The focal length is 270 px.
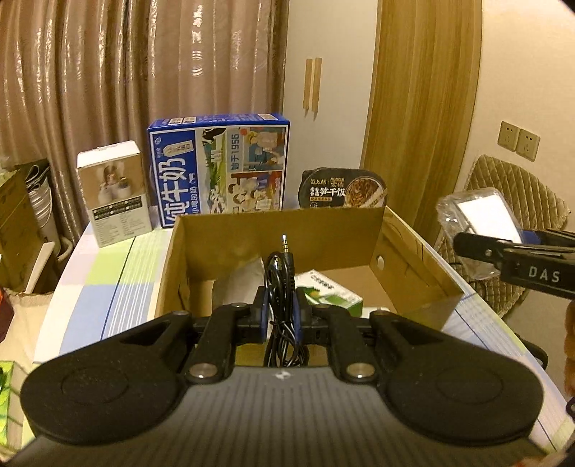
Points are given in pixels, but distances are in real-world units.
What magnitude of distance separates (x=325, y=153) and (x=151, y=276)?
0.655m

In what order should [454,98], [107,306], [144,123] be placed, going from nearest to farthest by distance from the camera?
[107,306], [454,98], [144,123]

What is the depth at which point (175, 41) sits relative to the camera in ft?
3.091

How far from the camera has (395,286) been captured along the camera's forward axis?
0.390m

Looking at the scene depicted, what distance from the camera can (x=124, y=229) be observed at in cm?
52.5

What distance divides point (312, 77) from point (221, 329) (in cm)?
97.6

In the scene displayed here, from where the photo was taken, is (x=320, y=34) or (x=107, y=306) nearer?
(x=107, y=306)

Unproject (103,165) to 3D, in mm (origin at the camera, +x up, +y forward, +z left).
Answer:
(117, 418, 340)

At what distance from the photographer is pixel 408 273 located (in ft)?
1.177

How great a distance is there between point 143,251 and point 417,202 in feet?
2.736

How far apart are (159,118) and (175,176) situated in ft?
2.535

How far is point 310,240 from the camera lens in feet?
1.388

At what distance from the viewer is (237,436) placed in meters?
0.038

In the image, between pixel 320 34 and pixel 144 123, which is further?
pixel 144 123

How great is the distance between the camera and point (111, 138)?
3.348 feet

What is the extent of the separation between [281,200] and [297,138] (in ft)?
1.884

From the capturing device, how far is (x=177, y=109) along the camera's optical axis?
109.7cm

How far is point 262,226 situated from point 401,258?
21.9 cm

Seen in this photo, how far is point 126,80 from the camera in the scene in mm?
922

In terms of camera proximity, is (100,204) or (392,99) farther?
(392,99)

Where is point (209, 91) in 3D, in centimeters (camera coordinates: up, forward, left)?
(61.4, 106.7, 32.3)

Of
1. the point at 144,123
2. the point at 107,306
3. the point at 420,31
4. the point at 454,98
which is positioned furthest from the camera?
the point at 144,123

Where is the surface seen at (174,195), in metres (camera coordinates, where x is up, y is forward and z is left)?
(0.063, 0.507, 0.215)
